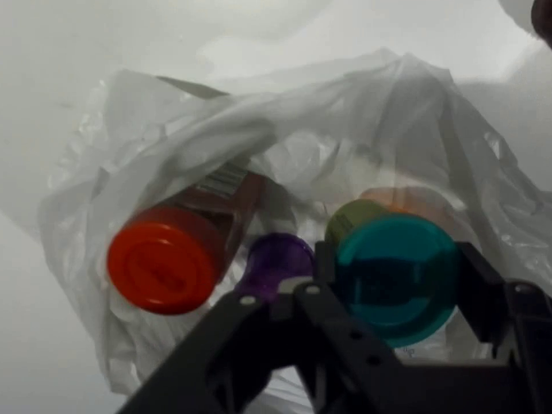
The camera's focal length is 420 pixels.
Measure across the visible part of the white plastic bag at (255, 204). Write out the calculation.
Physical span ~ 23.0 cm
Edges: (45, 250), (508, 149)
Span in pixels = sqrt((508 - 45)**2 + (250 - 149)**2) = 474 px
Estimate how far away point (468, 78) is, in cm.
23.3
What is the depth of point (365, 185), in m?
0.240
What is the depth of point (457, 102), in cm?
22.2
